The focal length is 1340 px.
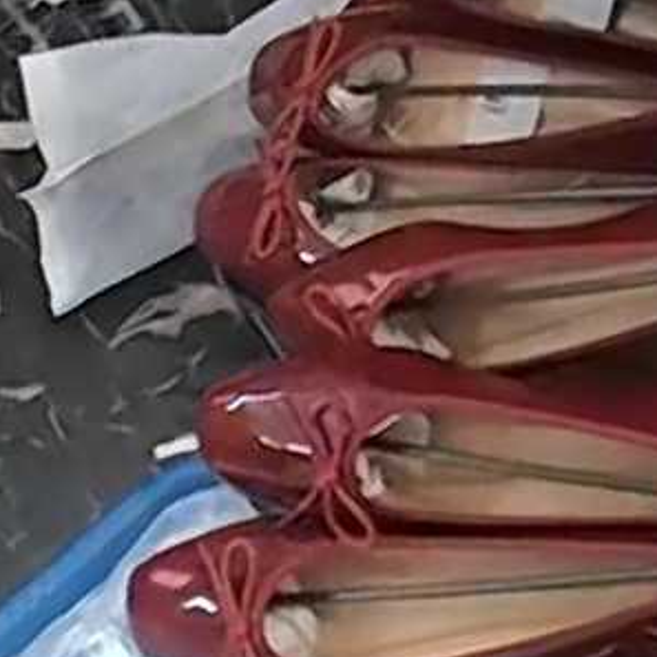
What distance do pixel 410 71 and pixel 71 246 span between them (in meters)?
0.237

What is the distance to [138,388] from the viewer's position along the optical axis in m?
0.779

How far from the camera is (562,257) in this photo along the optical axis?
56.9 centimetres

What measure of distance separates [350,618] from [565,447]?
0.415 feet

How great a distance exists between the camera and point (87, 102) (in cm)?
77.0

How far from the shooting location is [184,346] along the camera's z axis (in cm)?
78.6

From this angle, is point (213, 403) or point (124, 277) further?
point (124, 277)

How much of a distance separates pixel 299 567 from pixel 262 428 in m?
0.067

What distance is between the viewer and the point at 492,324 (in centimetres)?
60.8

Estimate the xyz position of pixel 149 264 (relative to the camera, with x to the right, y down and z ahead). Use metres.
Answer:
(-0.105, -0.038, 0.787)

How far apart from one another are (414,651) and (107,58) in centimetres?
40.3

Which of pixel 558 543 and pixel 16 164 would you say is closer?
pixel 558 543

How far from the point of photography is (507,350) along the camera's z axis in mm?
612

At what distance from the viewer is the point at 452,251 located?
608mm

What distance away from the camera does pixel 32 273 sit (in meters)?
0.814

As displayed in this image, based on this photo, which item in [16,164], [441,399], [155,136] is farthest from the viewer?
[16,164]

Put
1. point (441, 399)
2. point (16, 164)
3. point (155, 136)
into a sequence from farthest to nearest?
1. point (16, 164)
2. point (155, 136)
3. point (441, 399)

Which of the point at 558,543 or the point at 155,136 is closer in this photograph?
the point at 558,543

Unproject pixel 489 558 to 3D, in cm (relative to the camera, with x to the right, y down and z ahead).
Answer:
(7.0, 9.8, 58.5)

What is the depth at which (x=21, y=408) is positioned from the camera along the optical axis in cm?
77.6

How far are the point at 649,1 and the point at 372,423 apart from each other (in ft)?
0.684

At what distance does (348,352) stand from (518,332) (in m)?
0.080

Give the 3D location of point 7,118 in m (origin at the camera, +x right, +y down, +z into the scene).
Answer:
(-0.209, -0.138, 0.870)
